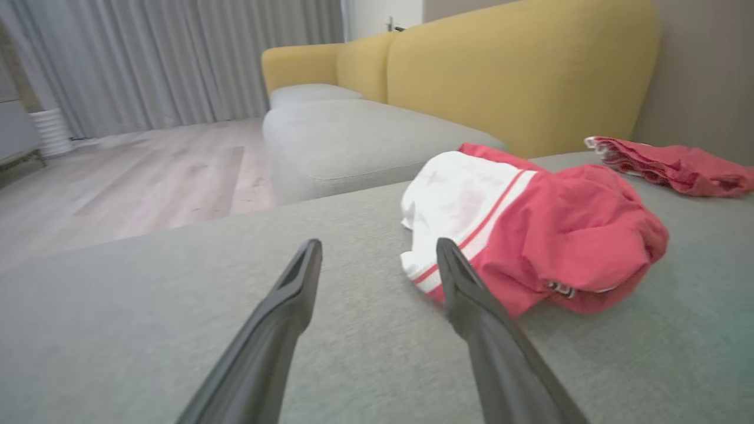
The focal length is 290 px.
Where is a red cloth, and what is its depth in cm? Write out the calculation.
Pixel: (577, 242)
Edges: (492, 230), (659, 221)
Span in pixels = sqrt((659 - 492)^2 + (230 - 221)^2) = 167 px
Actual span ≈ 10.4 cm
Depth = focal length * actual span / span in pixels = 290 * 10.4 / 167 = 18.1 cm
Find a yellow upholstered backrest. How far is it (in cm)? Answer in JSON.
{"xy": [530, 69], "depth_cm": 68.6}
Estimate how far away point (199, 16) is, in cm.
276.1
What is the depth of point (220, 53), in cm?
296.1
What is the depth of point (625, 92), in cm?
66.0
